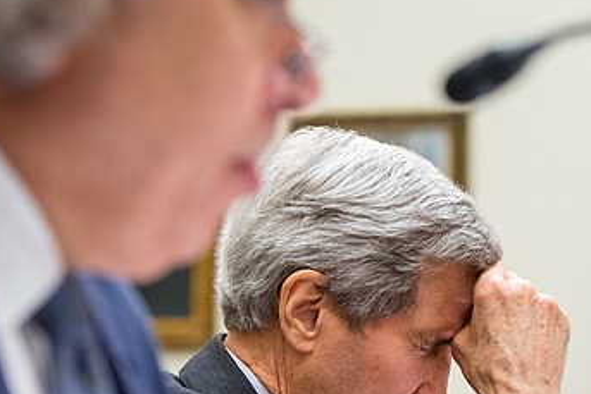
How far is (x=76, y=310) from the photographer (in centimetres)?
139

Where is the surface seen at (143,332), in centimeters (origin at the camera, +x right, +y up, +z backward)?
(-14, -13, -160)

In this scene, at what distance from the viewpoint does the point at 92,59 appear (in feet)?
4.14

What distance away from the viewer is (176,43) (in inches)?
51.3

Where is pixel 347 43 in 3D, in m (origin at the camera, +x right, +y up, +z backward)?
(0.17, 0.51, -5.60)

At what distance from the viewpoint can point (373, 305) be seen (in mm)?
2408

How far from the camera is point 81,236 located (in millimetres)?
1310

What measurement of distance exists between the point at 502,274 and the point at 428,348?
0.15 metres

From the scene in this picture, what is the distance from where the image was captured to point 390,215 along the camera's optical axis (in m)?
2.40

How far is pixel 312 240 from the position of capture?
242 centimetres

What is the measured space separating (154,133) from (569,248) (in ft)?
13.7

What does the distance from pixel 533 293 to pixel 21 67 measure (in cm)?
141

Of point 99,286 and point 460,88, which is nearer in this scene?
point 99,286

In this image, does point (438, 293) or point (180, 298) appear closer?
point (438, 293)

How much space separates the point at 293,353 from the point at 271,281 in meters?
0.11

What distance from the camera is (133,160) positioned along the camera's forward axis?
4.24 ft

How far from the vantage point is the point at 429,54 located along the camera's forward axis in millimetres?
5580

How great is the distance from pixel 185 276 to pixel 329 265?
3164mm

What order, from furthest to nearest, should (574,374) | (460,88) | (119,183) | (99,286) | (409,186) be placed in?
1. (574,374)
2. (409,186)
3. (460,88)
4. (99,286)
5. (119,183)

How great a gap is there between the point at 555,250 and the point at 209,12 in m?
4.15

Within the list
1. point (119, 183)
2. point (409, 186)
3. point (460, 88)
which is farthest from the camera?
point (409, 186)

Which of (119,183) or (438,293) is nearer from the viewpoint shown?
(119,183)

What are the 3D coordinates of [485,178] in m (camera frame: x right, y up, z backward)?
(0.61, 0.06, -5.46)
